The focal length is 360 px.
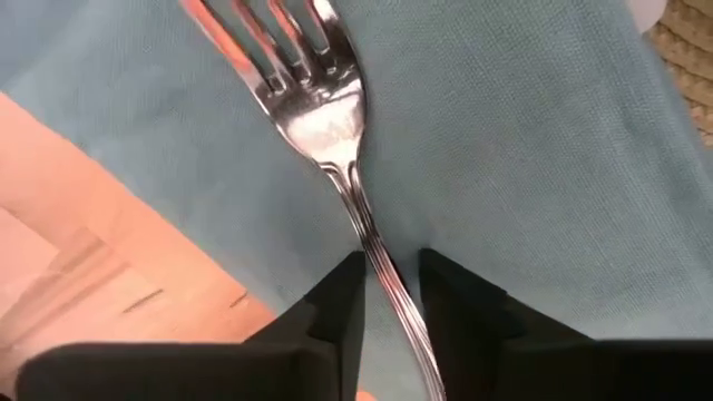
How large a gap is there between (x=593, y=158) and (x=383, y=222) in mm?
54

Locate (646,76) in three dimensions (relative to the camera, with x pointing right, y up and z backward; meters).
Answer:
(0.062, 0.028, -0.077)

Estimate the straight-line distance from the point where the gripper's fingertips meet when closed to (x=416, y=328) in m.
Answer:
0.022

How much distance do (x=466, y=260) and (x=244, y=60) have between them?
7.8cm

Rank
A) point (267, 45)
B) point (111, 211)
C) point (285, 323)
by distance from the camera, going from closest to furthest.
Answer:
point (285, 323) → point (267, 45) → point (111, 211)

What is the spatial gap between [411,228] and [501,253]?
0.083 feet

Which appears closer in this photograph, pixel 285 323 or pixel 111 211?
pixel 285 323

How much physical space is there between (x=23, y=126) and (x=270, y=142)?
7.6 centimetres

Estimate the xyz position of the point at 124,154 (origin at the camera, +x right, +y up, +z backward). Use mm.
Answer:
(-62, 13, -95)

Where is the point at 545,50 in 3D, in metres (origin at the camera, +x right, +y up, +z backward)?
(0.039, 0.032, -0.076)

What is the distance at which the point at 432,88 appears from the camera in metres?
0.082

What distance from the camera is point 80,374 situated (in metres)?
0.035

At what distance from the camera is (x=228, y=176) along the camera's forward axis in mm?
99

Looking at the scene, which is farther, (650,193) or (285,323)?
(650,193)

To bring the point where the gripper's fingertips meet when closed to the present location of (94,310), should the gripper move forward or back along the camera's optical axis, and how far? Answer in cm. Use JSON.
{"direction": "forward", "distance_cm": 2.5}

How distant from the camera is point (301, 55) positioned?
0.084 metres

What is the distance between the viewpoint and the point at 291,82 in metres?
0.086

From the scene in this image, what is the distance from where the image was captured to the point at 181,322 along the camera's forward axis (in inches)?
5.28

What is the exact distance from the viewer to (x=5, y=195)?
0.116 m

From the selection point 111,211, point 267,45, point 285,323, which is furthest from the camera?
point 111,211

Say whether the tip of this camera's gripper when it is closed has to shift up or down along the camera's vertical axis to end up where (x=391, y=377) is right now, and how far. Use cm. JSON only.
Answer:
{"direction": "down", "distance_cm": 4.3}

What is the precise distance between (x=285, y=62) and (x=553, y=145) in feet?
0.215

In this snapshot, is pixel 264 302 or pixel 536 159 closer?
pixel 536 159

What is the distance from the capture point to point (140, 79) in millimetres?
85

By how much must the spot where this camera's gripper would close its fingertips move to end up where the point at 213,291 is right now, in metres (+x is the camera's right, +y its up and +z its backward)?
(-0.061, -0.012, -0.017)

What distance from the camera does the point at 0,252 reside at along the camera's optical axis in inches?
4.96

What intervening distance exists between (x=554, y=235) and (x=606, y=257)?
0.045ft
